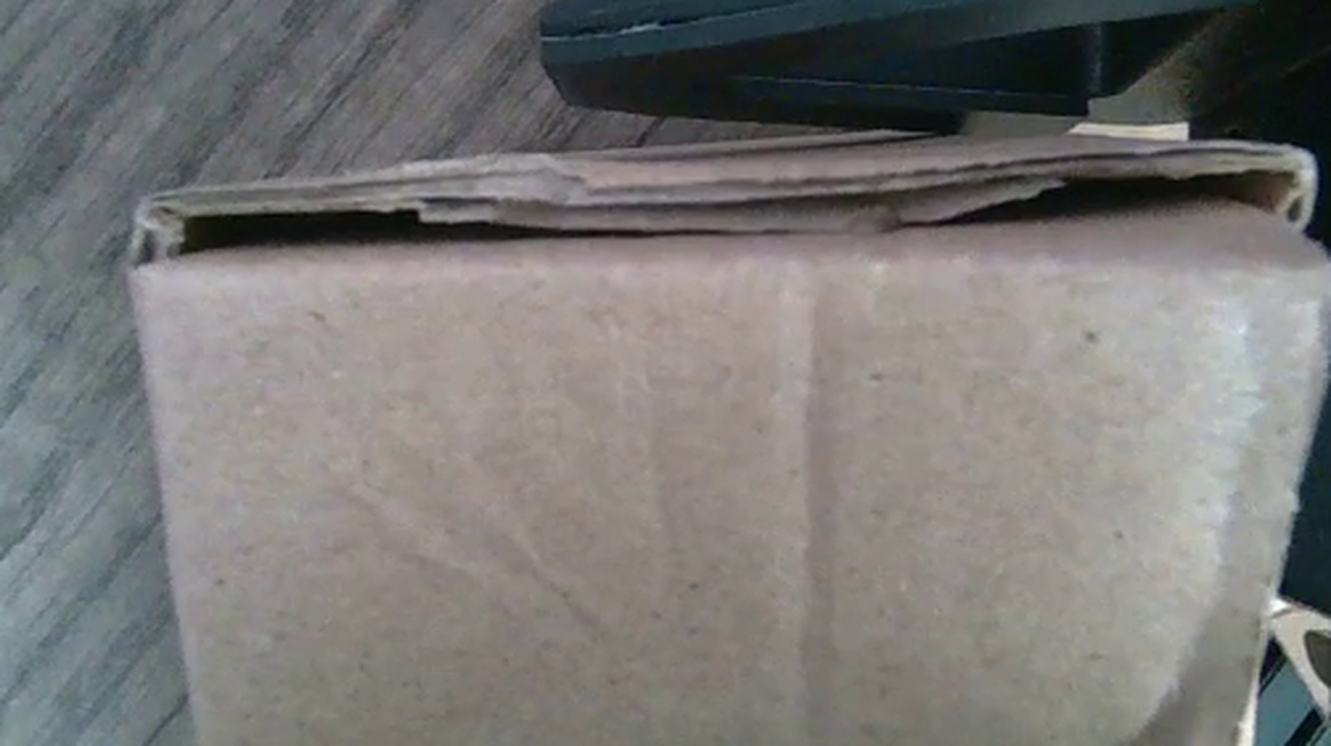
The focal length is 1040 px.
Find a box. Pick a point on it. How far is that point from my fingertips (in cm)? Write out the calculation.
Where the fingertips would meet: at (684, 720), depth ≈ 9.5 cm
Box: at (715, 556), depth ≈ 5.6 cm
Forward = object depth - fingertip depth = 5.6 - 9.5 = -3.9 cm
Right of the fingertips ≈ 0.1 cm
Down from the fingertips ≈ -2.3 cm
Total distance = √(forward² + right² + down²) = √((-3.9)² + 0.1² + (-2.3)²) = 4.5 cm
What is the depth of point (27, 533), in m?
0.140
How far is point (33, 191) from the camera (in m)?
0.131
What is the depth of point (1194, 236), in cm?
5.4
